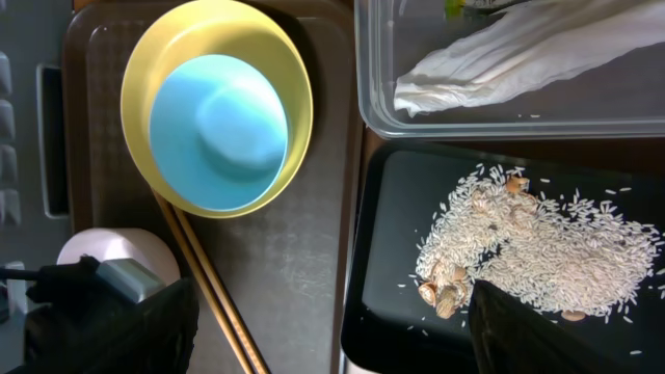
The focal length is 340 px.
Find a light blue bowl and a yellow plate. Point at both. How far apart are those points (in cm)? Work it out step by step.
Light blue bowl: pixel (218, 118), depth: about 30.7 cm
Yellow plate: pixel (209, 26), depth: about 29.0 cm
Difference across the image: about 7.7 cm
Depth difference = 30.7 - 29.0 = 1.7 cm
Straight-line distance = sqrt(difference across the image^2 + depth difference^2) = sqrt(7.7^2 + 1.7^2) = 7.9 cm
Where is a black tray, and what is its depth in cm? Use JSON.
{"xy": [417, 170], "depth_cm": 27.7}
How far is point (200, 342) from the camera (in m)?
0.351
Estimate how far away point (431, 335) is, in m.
0.294
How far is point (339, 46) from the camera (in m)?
0.278
